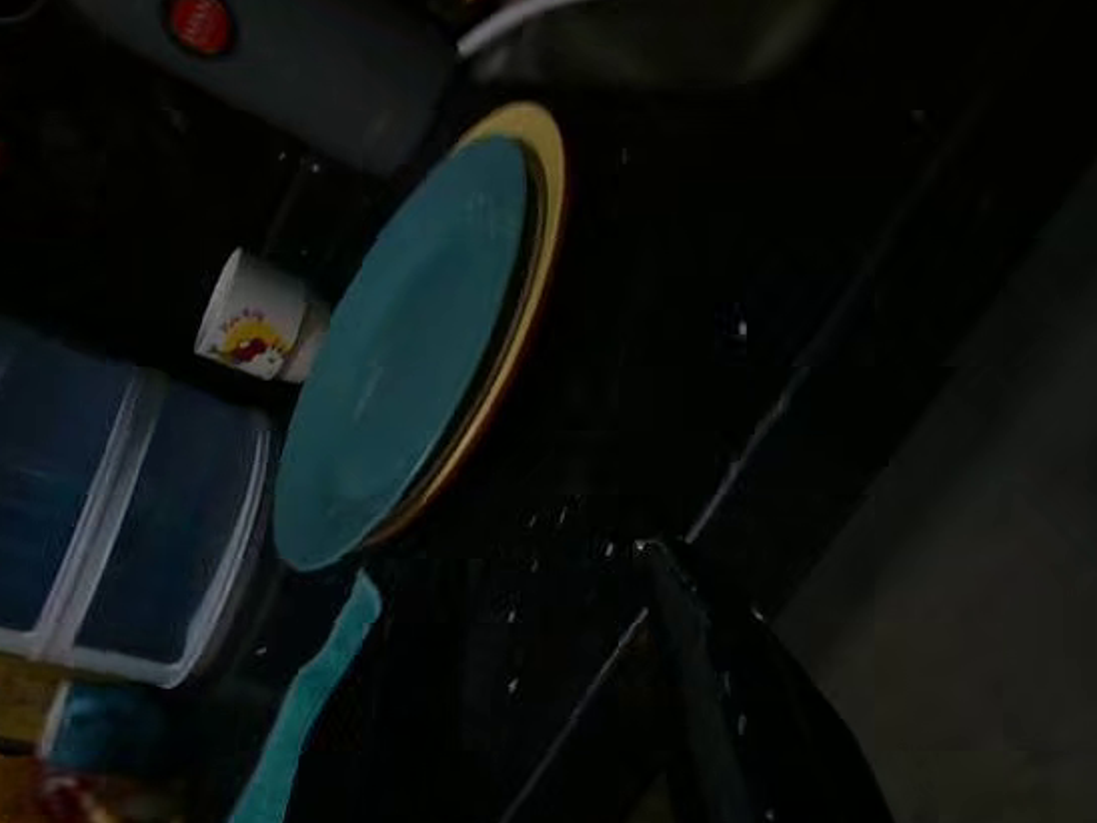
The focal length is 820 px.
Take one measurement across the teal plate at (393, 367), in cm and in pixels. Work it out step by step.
Real span ≈ 20.1 cm
Edges: (294, 565), (508, 139)
Span in the image = √((508 − 294)² + (565 − 139)²) = 477 px
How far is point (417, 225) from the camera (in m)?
0.43
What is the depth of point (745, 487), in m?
0.20
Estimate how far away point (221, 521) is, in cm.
56.6
